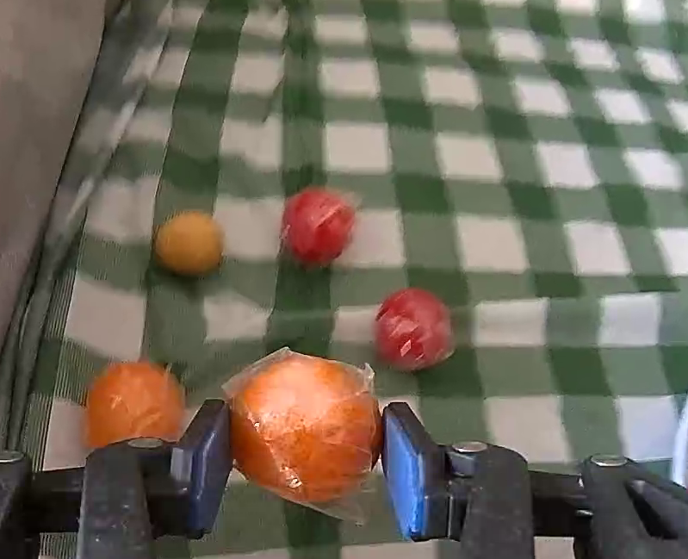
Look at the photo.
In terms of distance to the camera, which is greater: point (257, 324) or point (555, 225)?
Point (555, 225).
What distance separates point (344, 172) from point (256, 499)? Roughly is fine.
7 inches.
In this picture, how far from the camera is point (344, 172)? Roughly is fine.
13 inches.
